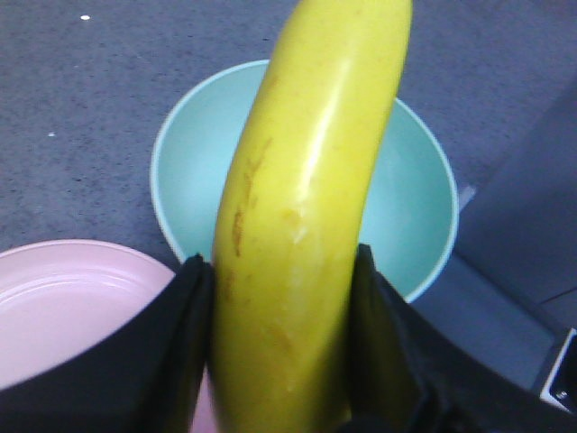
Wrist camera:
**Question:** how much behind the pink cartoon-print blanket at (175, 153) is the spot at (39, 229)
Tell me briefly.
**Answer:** I don't see a pink cartoon-print blanket.

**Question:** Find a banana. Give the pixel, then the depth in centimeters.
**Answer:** (306, 217), 10.4 centimeters

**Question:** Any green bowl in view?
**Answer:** Yep

